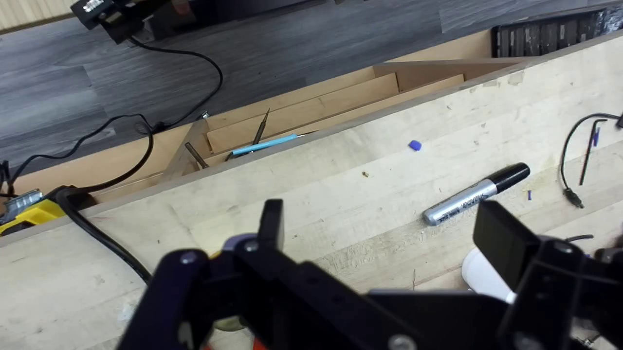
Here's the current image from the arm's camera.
Report the depth value at the surface at 172,41. Tell me briefly.
The surface at 172,41 sits 111.3 cm from the camera.
Let me know the depth of the open drawer @ 311,107. Answer in a sentence.
Looking through the camera, the open drawer @ 311,107 is about 101.3 cm away.
Kindly provide the distance between the cup @ 483,276 and the open drawer @ 311,107. Answer in a sentence.
The cup @ 483,276 and the open drawer @ 311,107 sit about 69.0 cm from each other.
What is the depth value of the surface at 334,34? Answer in a sentence.
The estimated depth of the surface at 334,34 from the camera is 121.9 cm.
distance from camera to the cup @ 483,276? Tell me briefly.
The cup @ 483,276 is at a depth of 44.2 cm.
What is the distance between the surface at 576,16 and the surface at 172,41, measured point to point? Answer in a sentence.
Between the surface at 576,16 and the surface at 172,41, the distance is 113.3 cm.
From the camera, how far is the surface at 576,16? Answer in a sentence.
The estimated depth of the surface at 576,16 from the camera is 92.0 cm.
farther from camera: the surface at 81,325 or the surface at 253,57? Answer in a sentence.
In terms of distance to the camera, between the surface at 81,325 and the surface at 253,57 the larger belongs to the surface at 253,57.
